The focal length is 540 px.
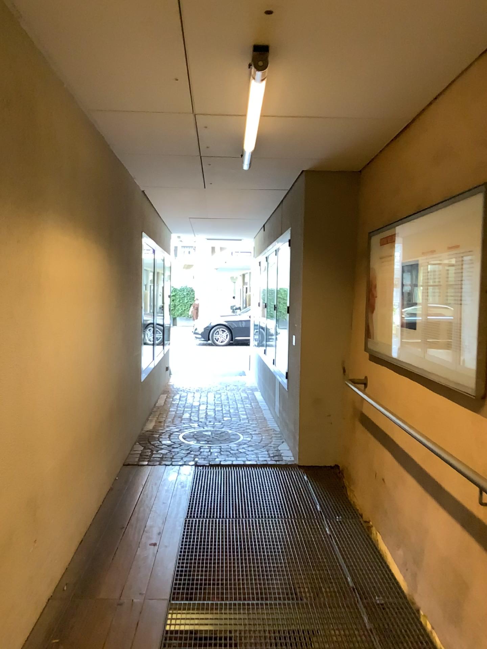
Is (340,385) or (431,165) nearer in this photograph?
(431,165)

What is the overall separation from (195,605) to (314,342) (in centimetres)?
259

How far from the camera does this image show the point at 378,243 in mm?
3867

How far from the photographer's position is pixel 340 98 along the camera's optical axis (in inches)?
113

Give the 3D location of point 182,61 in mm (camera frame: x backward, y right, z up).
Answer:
(-2443, -279, 1181)

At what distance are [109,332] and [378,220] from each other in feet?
7.05

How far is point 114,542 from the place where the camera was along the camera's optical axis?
128 inches

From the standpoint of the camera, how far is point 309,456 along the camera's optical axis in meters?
4.78

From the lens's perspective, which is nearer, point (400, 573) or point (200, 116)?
point (400, 573)

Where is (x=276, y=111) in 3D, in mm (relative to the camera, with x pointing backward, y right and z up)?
(-3064, 181, 1194)

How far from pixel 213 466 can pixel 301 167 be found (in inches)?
104

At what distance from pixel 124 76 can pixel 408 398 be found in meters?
2.31

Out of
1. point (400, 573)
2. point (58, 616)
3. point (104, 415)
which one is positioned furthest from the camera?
point (104, 415)

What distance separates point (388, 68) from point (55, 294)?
191 centimetres

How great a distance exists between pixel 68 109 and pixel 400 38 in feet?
5.65

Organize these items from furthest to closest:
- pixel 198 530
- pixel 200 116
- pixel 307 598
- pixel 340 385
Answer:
1. pixel 340 385
2. pixel 198 530
3. pixel 200 116
4. pixel 307 598

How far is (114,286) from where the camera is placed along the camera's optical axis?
4188 mm

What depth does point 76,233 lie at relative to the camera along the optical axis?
10.0 feet

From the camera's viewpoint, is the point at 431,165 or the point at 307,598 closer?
the point at 307,598

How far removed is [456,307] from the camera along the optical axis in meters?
2.44

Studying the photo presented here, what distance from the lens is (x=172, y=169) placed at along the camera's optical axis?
4.68 metres

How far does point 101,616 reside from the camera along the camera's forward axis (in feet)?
8.27

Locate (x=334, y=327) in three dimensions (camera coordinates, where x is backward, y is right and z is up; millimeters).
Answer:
(-4715, 786, -39)
